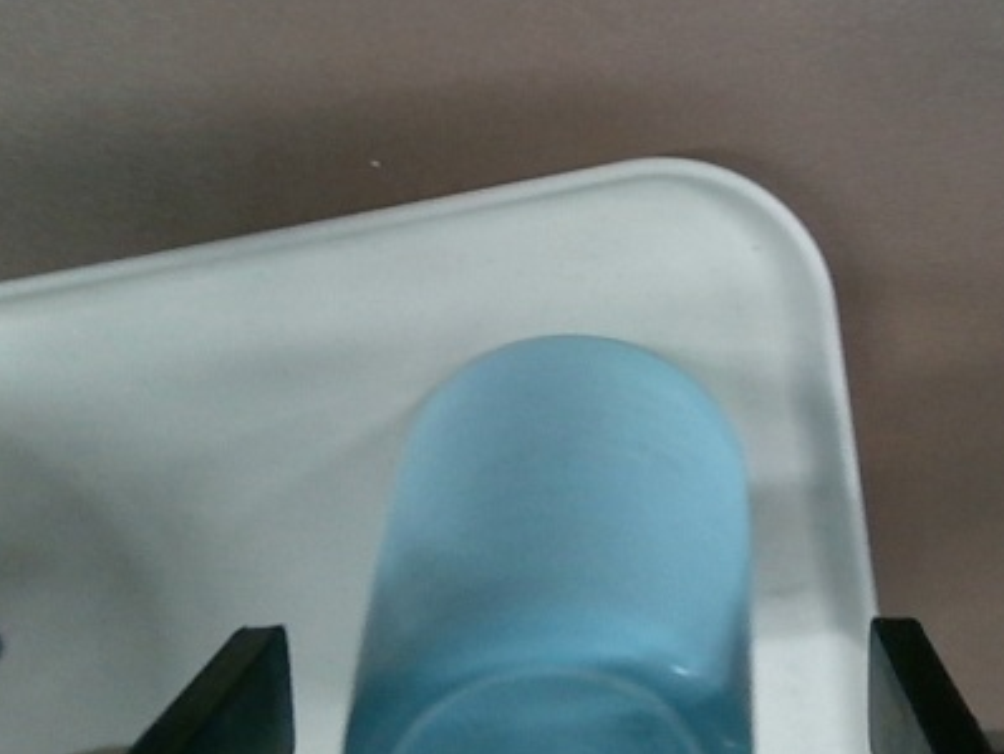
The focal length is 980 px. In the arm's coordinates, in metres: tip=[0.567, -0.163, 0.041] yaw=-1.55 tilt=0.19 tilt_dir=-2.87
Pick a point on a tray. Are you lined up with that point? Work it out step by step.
Tray: pixel (129, 460)
Going straight down, the gripper lands at: (584, 640)
Error right in the image ≈ -0.095 m
Error up in the image ≈ 0.014 m
Image right, in the arm's axes = (cos(yaw), sin(yaw)) = (cos(-1.55), sin(-1.55)) = (0.021, -1.000)
Image up, in the arm's axes = (-sin(yaw), cos(yaw)) = (1.000, 0.021)
Move = error right × image right + error up × image up = -0.095 × (0.021, -1.000) + 0.014 × (1.000, 0.021) = (0.012, 0.095) m
New position = tip + move = (0.567, -0.163) + (0.012, 0.095) = (0.579, -0.068) m
Distance to move = √(0.012² + 0.095²) = 0.096 m
Lined up (within 0.02 m)? 0.096 ≥ 0.02, so no
